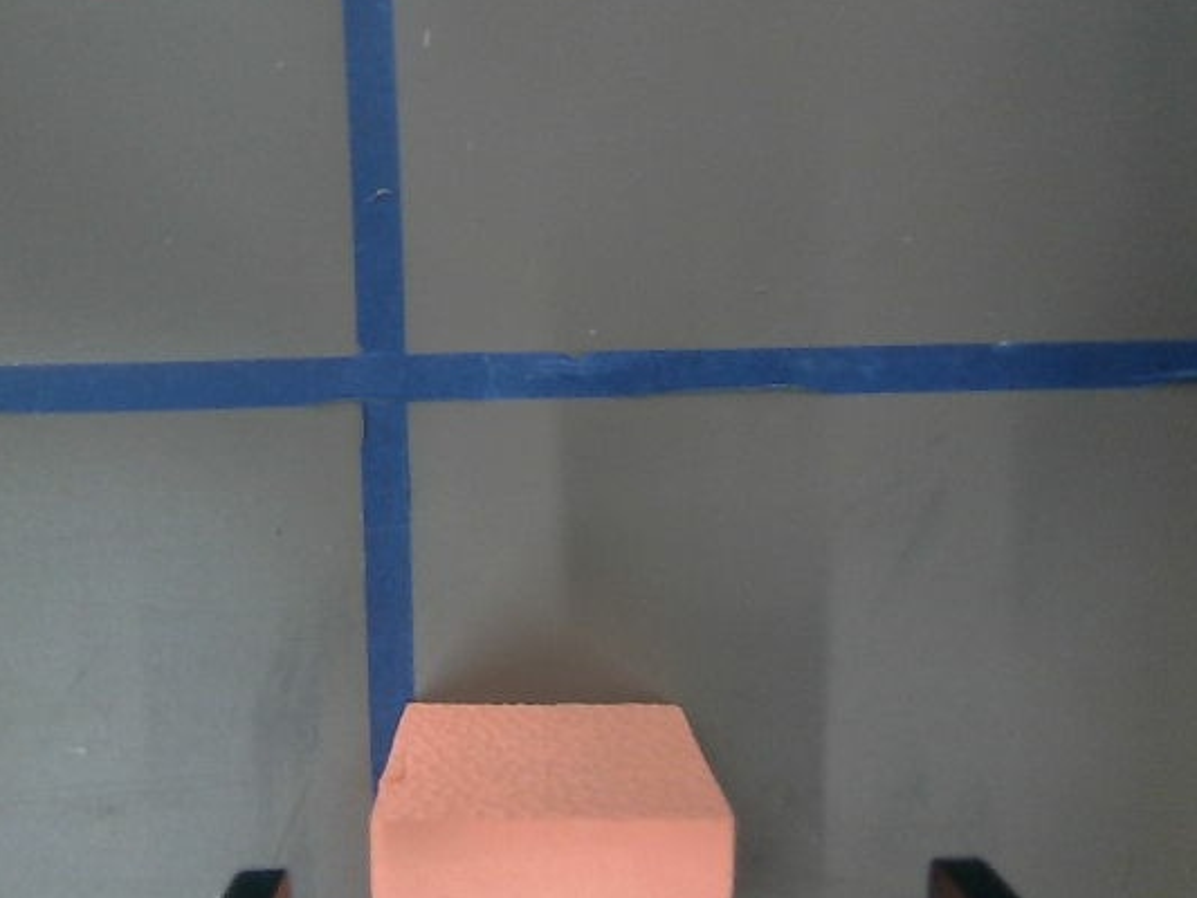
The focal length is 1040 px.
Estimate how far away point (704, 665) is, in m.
0.226
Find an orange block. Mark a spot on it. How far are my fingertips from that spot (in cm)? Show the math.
Where the fingertips would meet: at (602, 885), depth ≈ 16.0 cm
Orange block: at (553, 840), depth ≈ 16.9 cm
Ahead = object depth - fingertip depth = 16.9 - 16.0 = 0.9 cm
Right of the fingertips ≈ -0.7 cm
Down from the fingertips ≈ -0.4 cm
Total distance = √(ahead² + right² + down²) = √(0.9² + (-0.7)² + (-0.4)²) = 1.2 cm
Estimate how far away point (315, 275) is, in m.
0.215
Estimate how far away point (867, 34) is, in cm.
21.0
